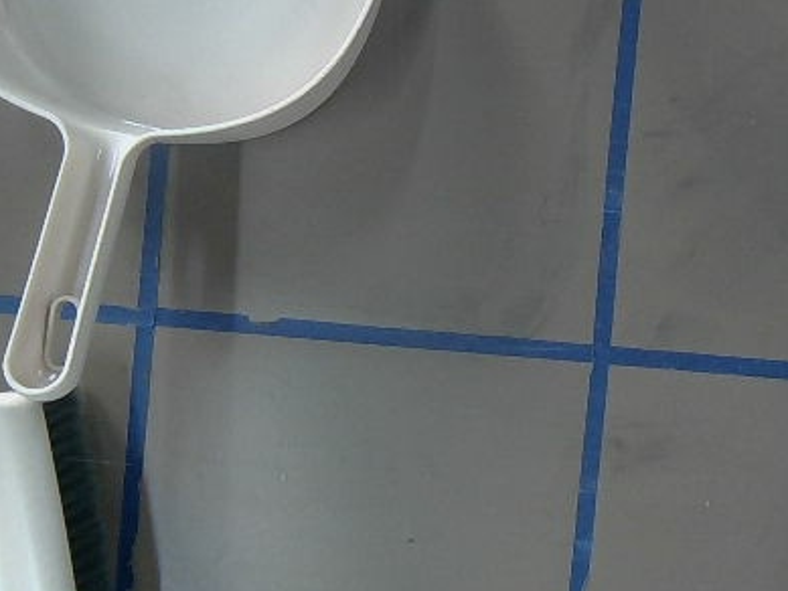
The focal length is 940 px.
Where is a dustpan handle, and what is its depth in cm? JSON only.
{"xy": [84, 213], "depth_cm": 45.0}
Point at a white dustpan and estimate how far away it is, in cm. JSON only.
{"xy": [138, 5], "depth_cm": 49.8}
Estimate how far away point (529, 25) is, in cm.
50.0
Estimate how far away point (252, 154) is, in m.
0.50
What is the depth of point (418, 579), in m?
0.51
